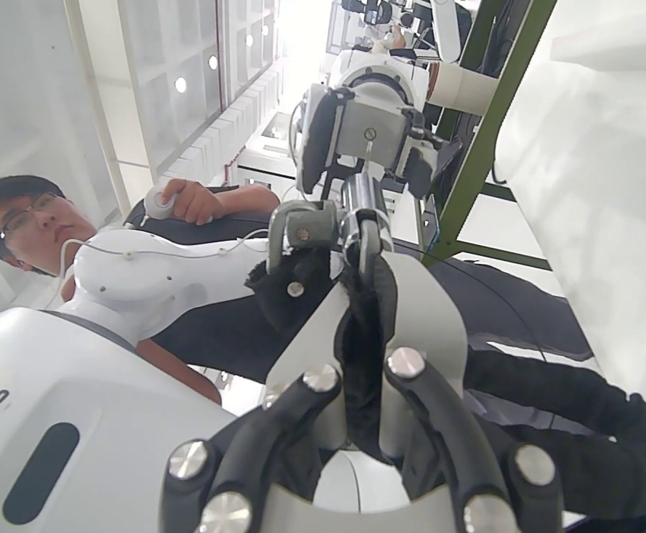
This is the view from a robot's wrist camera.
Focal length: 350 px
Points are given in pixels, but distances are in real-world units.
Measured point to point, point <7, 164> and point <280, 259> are 5.187 metres apart.
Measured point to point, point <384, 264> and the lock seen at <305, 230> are 0.034 metres apart.
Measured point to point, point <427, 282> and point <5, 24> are 5.247 metres apart.
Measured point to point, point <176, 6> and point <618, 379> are 6.702 metres apart.
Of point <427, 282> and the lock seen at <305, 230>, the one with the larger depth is the lock seen at <305, 230>.
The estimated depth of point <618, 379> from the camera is 0.221 metres.
